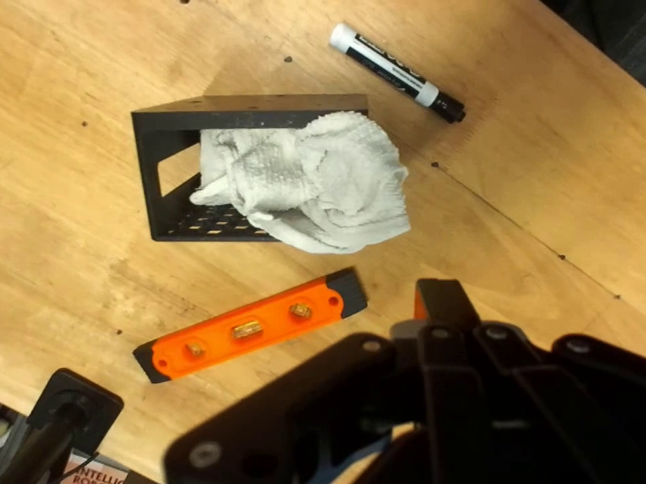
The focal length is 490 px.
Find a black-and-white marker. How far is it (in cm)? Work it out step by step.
Pixel: (396, 72)
Endpoints: (332, 31), (463, 118)
Size in pixels = sqrt((463 - 332)^2 + (118 - 31)^2) = 157 px
Real size: about 11.9 cm
Depth = focal length * real size / size in pixels = 490 * 11.9 / 157 = 37.1 cm
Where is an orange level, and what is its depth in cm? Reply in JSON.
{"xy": [248, 329], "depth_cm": 46.3}
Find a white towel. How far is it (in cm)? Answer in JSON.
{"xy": [348, 179], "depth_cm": 26.3}
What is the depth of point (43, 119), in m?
0.412
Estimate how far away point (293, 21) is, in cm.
38.1
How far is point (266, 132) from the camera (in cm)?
32.0
